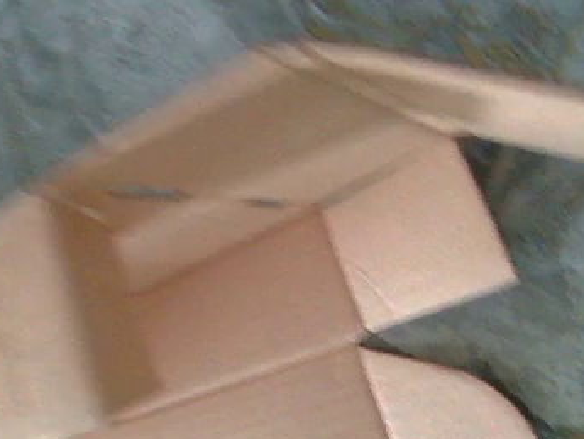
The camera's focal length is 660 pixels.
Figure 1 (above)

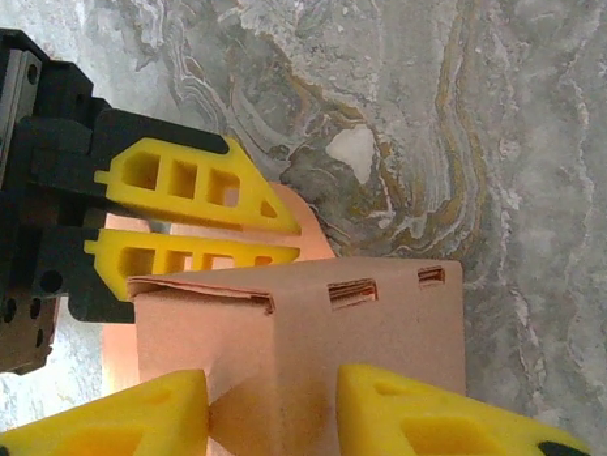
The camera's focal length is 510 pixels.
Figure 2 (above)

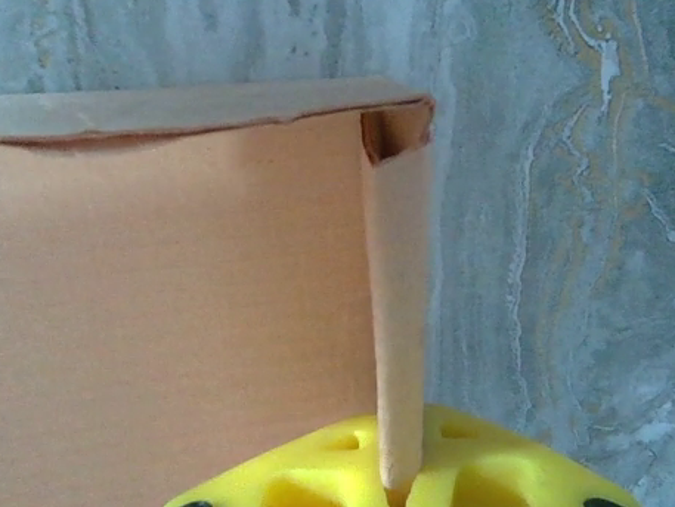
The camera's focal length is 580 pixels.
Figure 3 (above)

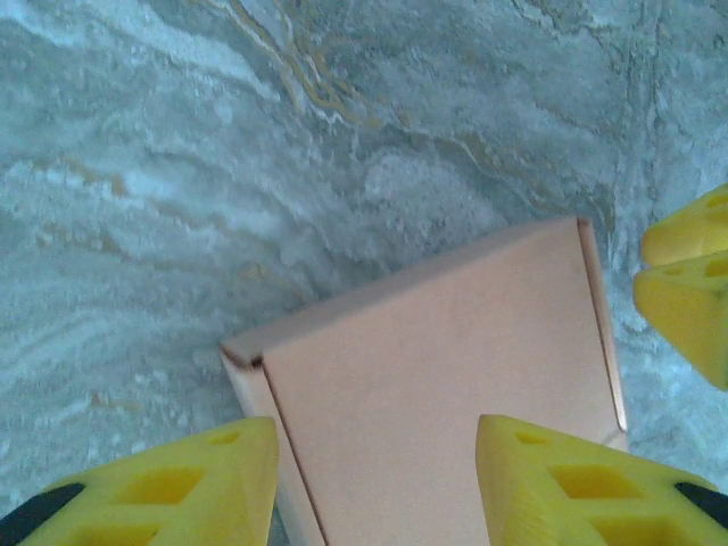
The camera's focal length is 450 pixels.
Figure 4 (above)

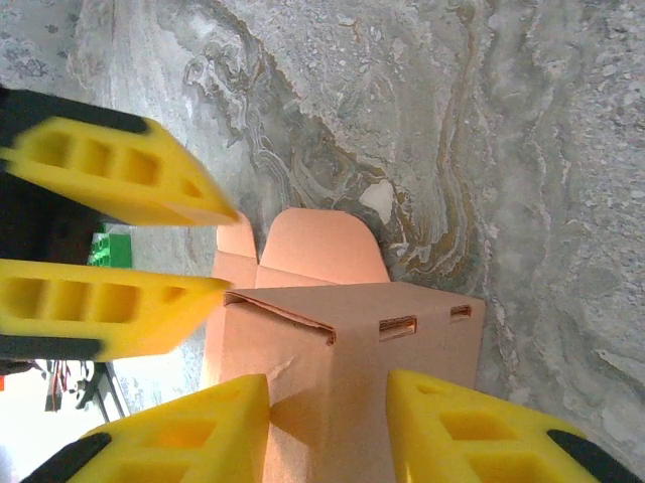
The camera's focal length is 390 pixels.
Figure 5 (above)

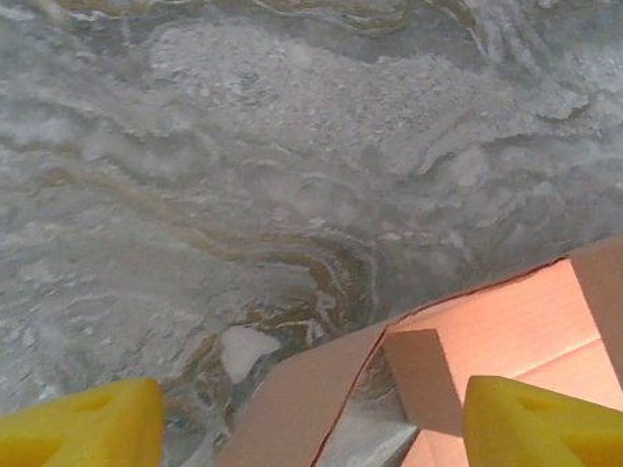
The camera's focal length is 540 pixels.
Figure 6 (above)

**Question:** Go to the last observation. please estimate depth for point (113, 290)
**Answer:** Approximately 185 millimetres

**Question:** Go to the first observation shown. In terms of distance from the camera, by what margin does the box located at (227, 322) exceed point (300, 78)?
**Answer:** Approximately 111 millimetres

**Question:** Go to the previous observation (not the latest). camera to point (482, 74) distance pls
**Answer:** Approximately 168 millimetres

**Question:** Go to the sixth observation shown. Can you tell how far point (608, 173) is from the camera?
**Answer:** Approximately 279 millimetres

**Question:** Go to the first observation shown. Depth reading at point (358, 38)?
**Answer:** Approximately 188 millimetres

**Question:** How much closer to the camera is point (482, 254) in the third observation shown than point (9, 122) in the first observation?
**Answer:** 146 millimetres

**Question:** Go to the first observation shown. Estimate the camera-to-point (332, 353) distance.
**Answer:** Approximately 187 millimetres

